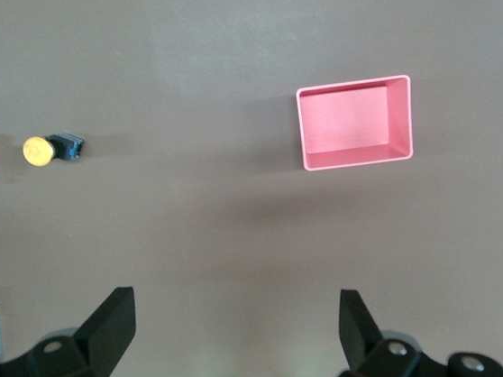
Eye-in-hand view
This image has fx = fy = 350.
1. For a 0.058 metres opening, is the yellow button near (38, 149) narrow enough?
yep
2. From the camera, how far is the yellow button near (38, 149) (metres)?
roughly 0.457 metres
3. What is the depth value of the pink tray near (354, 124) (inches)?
roughly 20.4 inches
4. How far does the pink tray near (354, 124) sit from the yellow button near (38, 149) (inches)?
roughly 17.3 inches
